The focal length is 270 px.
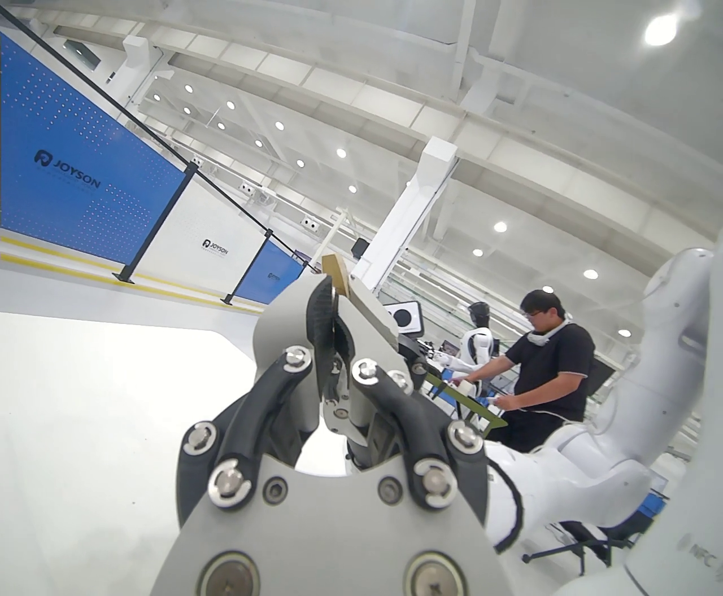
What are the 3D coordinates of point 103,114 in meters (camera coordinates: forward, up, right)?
(1.518, 1.145, -1.463)

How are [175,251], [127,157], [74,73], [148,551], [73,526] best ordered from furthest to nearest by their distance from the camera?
[175,251] > [127,157] > [74,73] > [148,551] > [73,526]

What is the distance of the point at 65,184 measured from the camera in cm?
153.8

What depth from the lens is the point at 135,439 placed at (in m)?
0.295

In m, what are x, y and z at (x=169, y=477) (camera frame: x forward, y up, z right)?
(0.279, -0.191, -0.187)

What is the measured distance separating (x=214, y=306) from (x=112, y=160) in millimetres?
1682

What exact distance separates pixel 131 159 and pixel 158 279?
1.100 m

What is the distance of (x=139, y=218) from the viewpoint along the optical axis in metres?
2.068

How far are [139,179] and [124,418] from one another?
226.8 centimetres

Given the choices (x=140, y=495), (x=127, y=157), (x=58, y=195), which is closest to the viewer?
(x=140, y=495)

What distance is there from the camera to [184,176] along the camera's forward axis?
2.195 metres

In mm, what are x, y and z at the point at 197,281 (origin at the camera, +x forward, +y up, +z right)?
(2969, 222, -1602)

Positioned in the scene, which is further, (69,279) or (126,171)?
(126,171)

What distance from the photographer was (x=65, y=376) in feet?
1.006

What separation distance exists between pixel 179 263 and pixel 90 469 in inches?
110.72

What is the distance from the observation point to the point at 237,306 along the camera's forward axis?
3.651m

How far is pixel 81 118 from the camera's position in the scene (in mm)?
1432

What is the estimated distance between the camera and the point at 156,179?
2016 mm

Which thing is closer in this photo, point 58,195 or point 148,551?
point 148,551

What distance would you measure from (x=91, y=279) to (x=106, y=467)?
7.284 ft

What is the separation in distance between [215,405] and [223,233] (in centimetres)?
283.1

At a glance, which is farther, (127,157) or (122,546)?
(127,157)

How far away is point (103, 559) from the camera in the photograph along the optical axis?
176 millimetres
